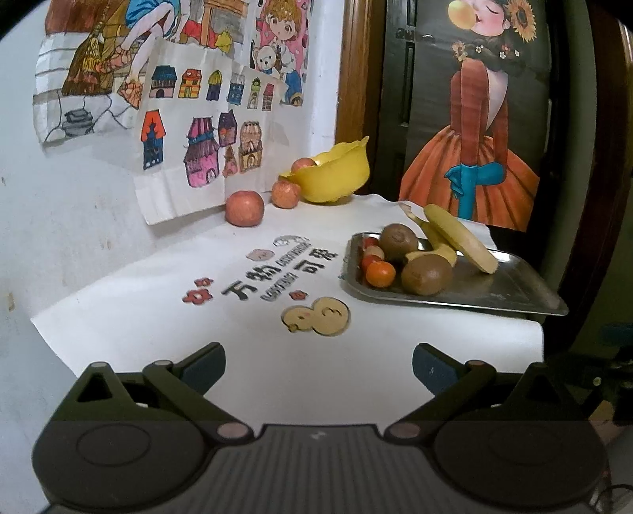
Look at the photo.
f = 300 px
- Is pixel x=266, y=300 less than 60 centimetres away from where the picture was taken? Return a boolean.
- True
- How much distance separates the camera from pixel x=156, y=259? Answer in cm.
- 35 centimetres.
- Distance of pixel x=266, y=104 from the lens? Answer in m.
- 0.53 metres.
